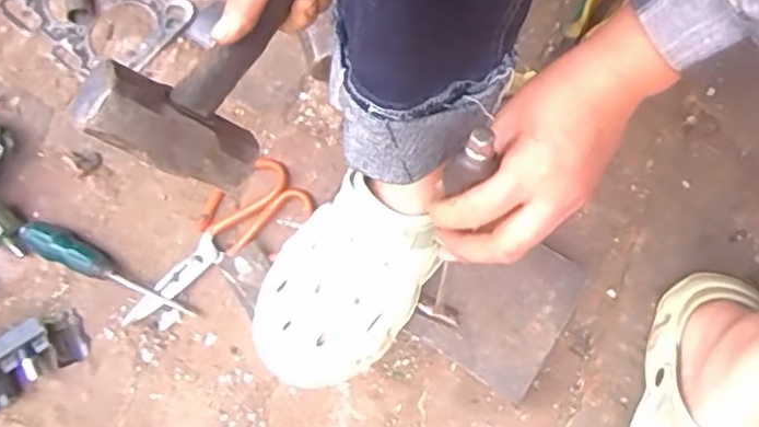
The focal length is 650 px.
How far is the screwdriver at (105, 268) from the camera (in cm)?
59.9
